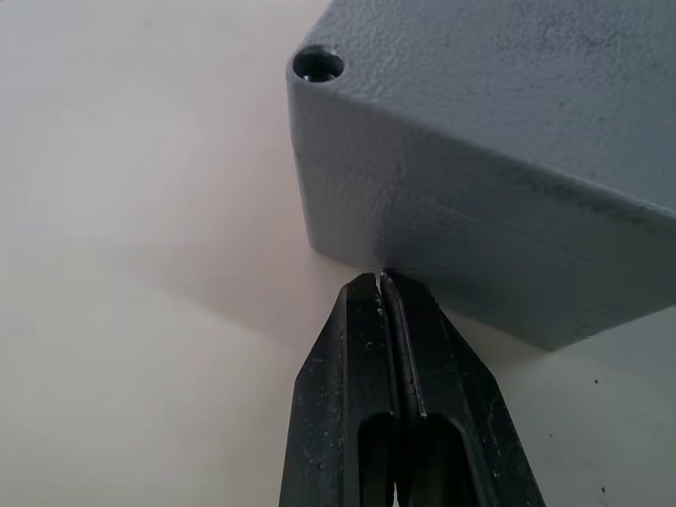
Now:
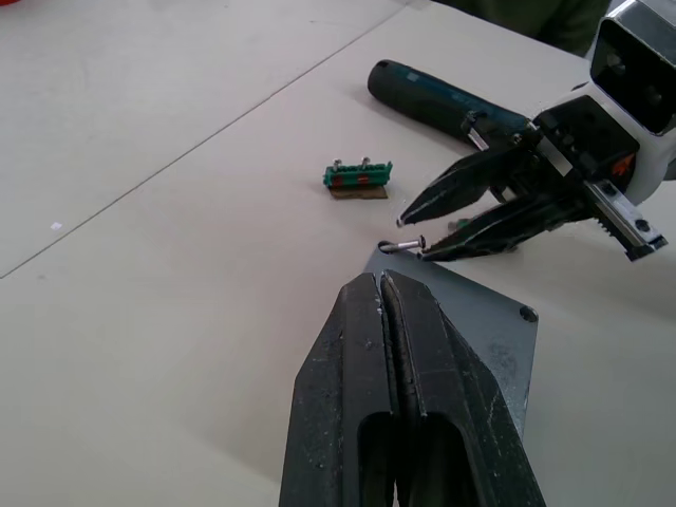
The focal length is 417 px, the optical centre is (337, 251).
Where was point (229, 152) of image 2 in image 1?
out of view
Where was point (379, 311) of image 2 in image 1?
on the gripper
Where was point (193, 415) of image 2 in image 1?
[199, 210]
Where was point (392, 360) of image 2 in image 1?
on the gripper
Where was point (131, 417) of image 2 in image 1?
[106, 221]
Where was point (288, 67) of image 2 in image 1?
out of view
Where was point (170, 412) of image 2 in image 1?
[163, 209]
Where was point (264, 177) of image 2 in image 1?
out of view
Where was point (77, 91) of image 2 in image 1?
out of view
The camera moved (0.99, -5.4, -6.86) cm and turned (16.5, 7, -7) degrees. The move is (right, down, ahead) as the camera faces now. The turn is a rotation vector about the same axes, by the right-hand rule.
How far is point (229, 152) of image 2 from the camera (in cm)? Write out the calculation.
Same point in image 1: out of view, so can't triangulate
Estimated depth ≈ 29.5 cm
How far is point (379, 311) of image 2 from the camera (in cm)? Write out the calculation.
Same point in image 1: it moves with the camera, so can't triangulate
Estimated depth ≈ 7.6 cm
